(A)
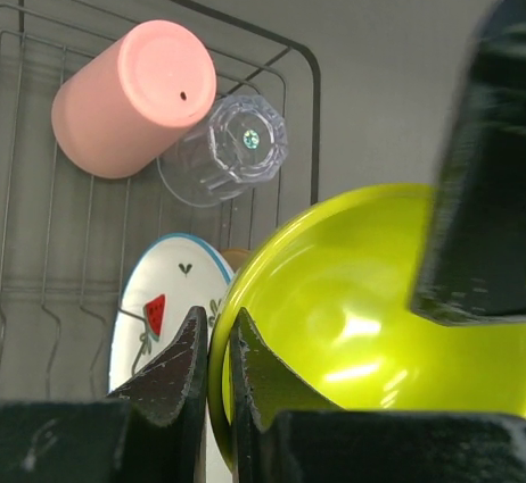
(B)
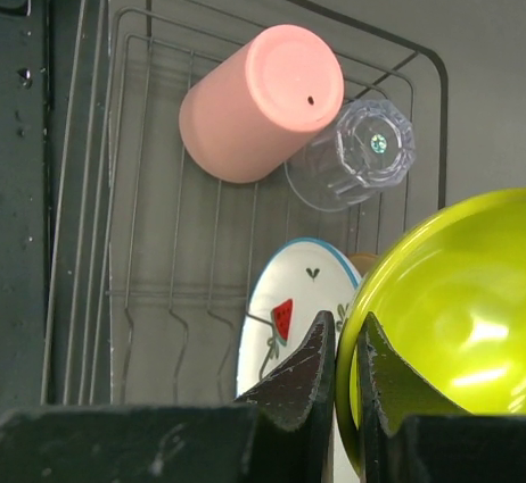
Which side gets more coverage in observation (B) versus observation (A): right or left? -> left
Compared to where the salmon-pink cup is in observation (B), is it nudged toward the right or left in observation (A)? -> left
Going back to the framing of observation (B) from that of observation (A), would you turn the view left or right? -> left
